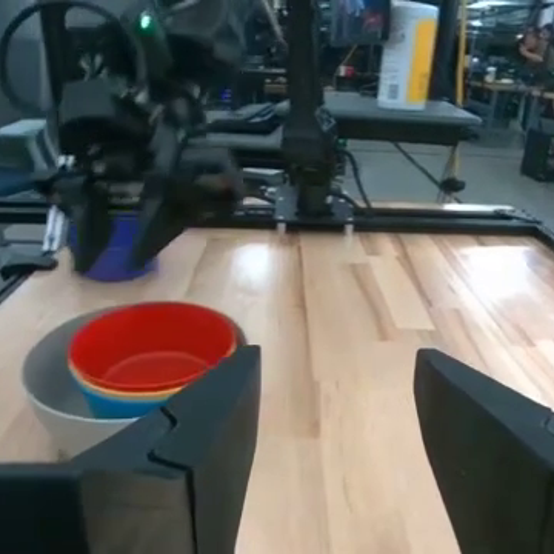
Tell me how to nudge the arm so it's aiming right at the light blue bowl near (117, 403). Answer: left: 12.5 cm and down: 12.6 cm
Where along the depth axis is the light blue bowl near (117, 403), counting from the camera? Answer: 31.2 cm
